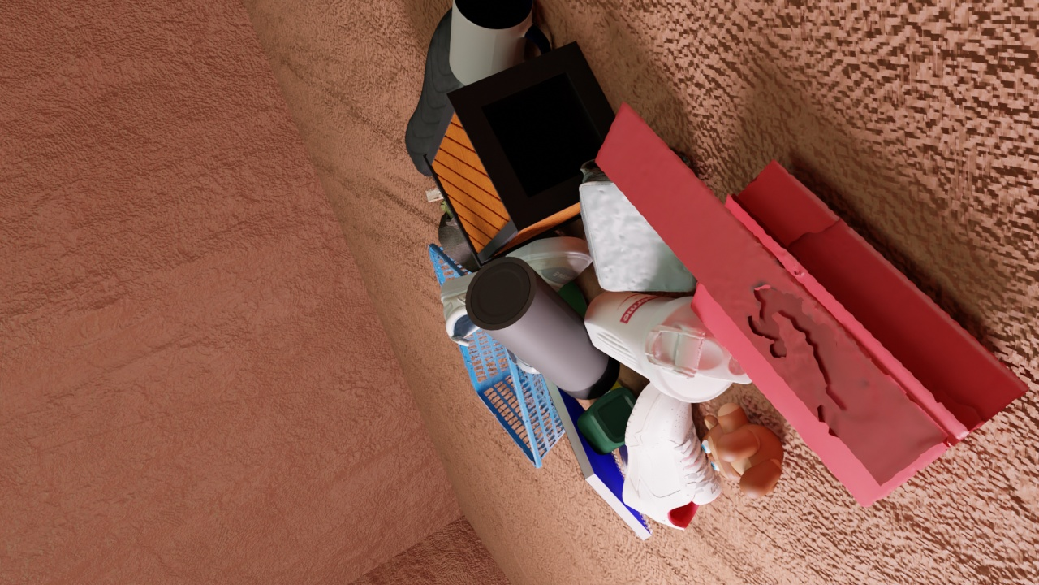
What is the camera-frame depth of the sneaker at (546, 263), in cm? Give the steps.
Opposite edges: (445, 326), (585, 242)
Physical span parallel to the image plane ~ 20.2 cm
Apparent span = sqrt((585 - 445)**2 + (326 - 242)**2) = 163 px
Focal length ~ 740 px
Depth = focal length * physical span / apparent span = 740 * 20.2 / 163 = 91.7 cm
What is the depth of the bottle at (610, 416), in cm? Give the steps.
Opposite edges: (584, 437), (636, 397)
Physical span parallel to the image plane ~ 8.3 cm
Apparent span = sqrt((636 - 584)**2 + (437 - 397)**2) = 66 px
Depth = focal length * physical span / apparent span = 740 * 8.3 / 66 = 93.1 cm
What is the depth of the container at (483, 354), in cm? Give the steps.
Opposite edges: (428, 250), (564, 433)
Physical span parallel to the image plane ~ 39.0 cm
Apparent span = sqrt((564 - 428)**2 + (433 - 250)**2) = 228 px
Depth = focal length * physical span / apparent span = 740 * 39.0 / 228 = 126.6 cm
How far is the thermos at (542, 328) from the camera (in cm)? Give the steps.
Opposite edges: (477, 272), (607, 392)
Physical span parallel to the image plane ~ 20.1 cm
Apparent span = sqrt((607 - 477)**2 + (392 - 272)**2) = 177 px
Depth = focal length * physical span / apparent span = 740 * 20.1 / 177 = 84.0 cm
